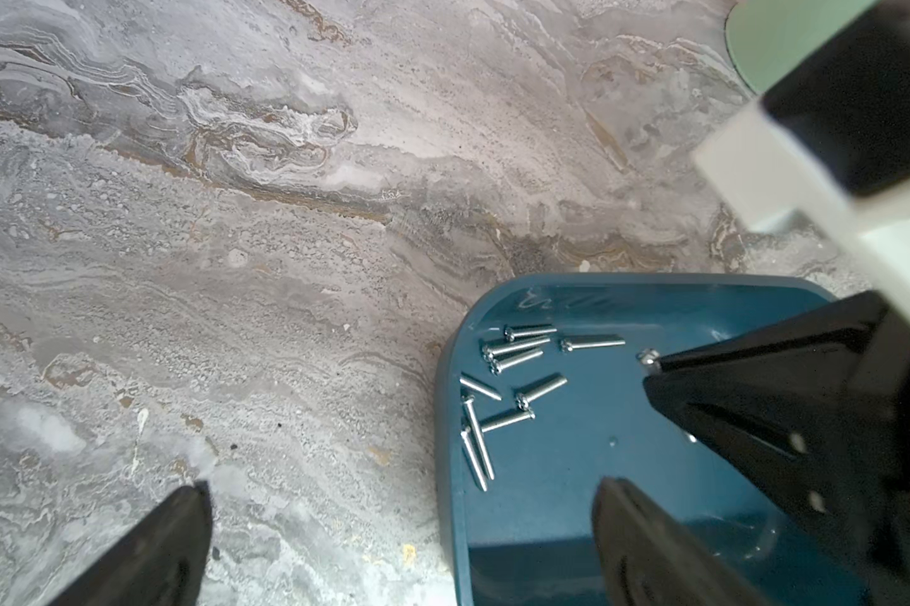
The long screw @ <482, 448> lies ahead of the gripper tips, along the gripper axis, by 10.1 cm.
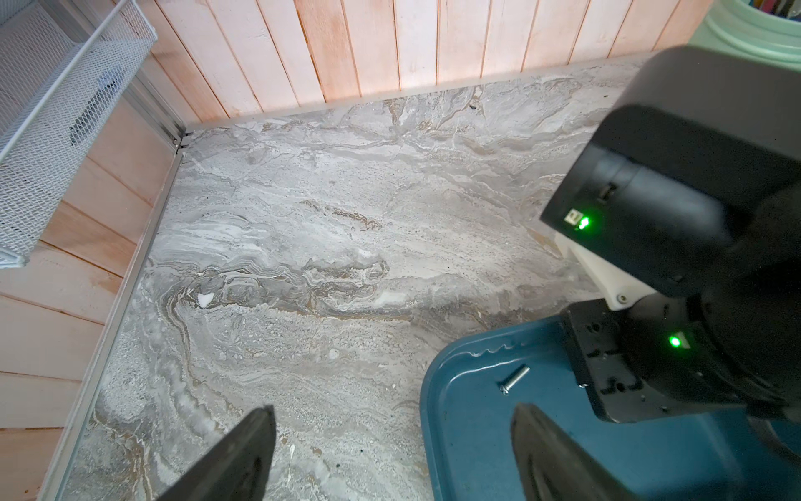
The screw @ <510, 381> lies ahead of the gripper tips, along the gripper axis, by 11.9 cm.
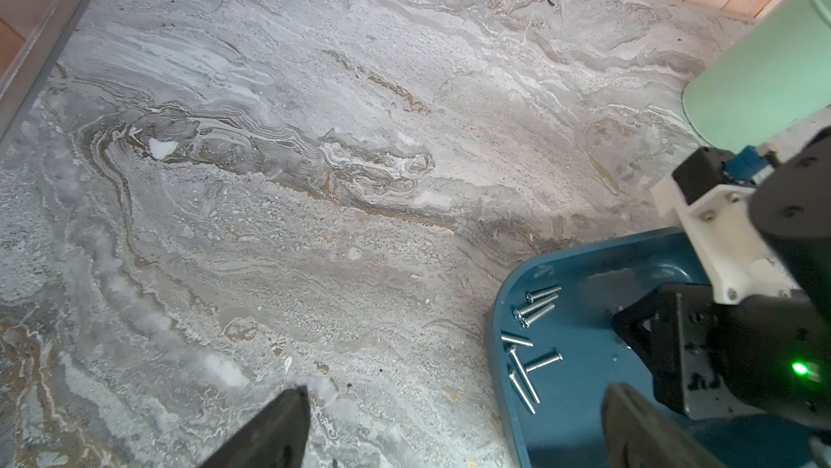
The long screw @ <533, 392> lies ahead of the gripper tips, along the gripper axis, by 10.2 cm.
